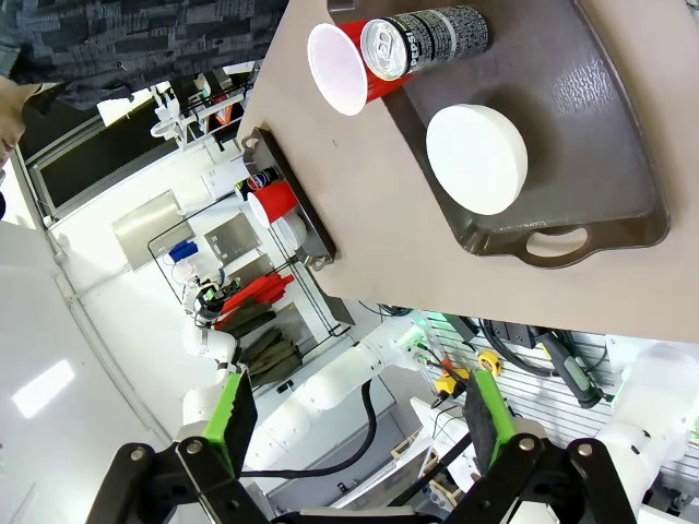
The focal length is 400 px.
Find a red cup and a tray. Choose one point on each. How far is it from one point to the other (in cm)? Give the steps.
Red cup: at (270, 202), depth ≈ 95.4 cm
Tray: at (547, 73), depth ≈ 28.5 cm
Difference in the image plane ≈ 36.9 cm
Depth difference = 95.4 - 28.5 = 66.9 cm
Straight-line distance = √(difference in the image plane² + depth difference²) = √(36.9² + 66.9²) = 76.4 cm
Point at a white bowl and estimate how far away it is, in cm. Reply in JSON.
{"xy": [476, 150], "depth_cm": 34.1}
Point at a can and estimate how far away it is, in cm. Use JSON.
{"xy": [401, 44], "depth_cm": 25.9}
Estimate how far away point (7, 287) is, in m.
2.607
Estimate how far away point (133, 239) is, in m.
3.442
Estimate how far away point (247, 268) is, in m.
3.842
